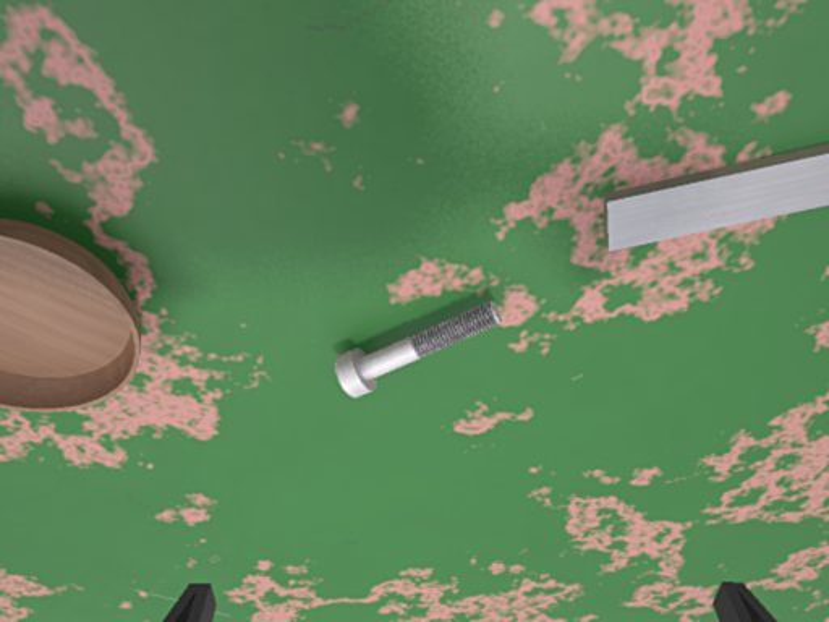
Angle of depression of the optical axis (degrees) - 46°
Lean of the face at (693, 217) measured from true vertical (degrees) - 90°
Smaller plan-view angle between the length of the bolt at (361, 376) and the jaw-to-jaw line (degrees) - 30°
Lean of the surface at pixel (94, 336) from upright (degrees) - 90°
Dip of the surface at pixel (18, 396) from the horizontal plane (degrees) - 75°
